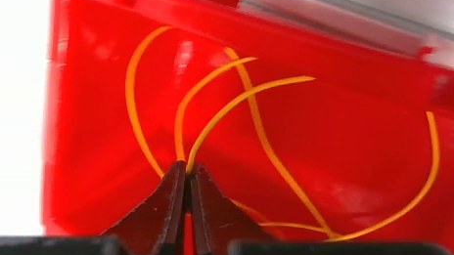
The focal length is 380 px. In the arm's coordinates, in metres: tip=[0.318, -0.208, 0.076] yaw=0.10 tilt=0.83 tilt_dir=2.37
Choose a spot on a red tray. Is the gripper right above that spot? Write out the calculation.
Red tray: pixel (378, 148)
Where the gripper would land: (254, 127)
Error right in the picture ≈ 0.057 m
Error up in the picture ≈ -0.001 m
Picture right, in the arm's axes = (cos(yaw), sin(yaw)) = (cos(0.10), sin(0.10)) = (0.995, 0.100)
Picture up, in the arm's axes = (-sin(yaw), cos(yaw)) = (-0.100, 0.995)
Move = error right * picture right + error up * picture up = 0.057 * (0.995, 0.100) + (-0.001) * (-0.100, 0.995) = (0.057, 0.005) m
New position = tip + move = (0.318, -0.208) + (0.057, 0.005) = (0.375, -0.203) m
Length of the move = sqrt(0.057^2 + 0.005^2) = 0.057 m
Lined up (within 0.02 m)? 0.057 >= 0.02, so no
